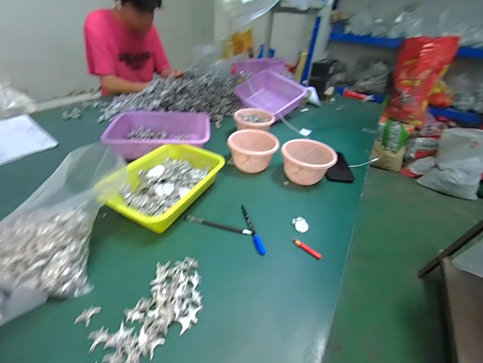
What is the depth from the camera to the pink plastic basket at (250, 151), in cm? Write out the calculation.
Edges: (227, 144), (279, 144)
Real size across the view ≈ 16.3 cm
Size in pixels = 279 - 227 = 52 px
Focal length ≈ 210 px
Distance = focal length * real size / size in pixels = 210 * 16.3 / 52 = 65.8 cm
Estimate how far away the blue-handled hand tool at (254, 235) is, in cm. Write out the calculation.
Edges: (241, 205), (263, 255)
Real size across the view ≈ 12.2 cm
Size in pixels = sqrt((263 - 241)^2 + (255 - 205)^2) = 55 px
Distance = focal length * real size / size in pixels = 210 * 12.2 / 55 = 46.6 cm
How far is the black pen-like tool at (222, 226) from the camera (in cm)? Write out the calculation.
Edges: (185, 217), (251, 234)
Real size across the view ≈ 15.6 cm
Size in pixels = sqrt((251 - 185)^2 + (234 - 217)^2) = 68 px
Distance = focal length * real size / size in pixels = 210 * 15.6 / 68 = 48.2 cm
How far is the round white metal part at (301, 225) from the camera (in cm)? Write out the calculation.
Edges: (295, 217), (305, 232)
Real size across the view ≈ 4.0 cm
Size in pixels = sqrt((305 - 295)^2 + (232 - 217)^2) = 18 px
Distance = focal length * real size / size in pixels = 210 * 4.0 / 18 = 46.7 cm
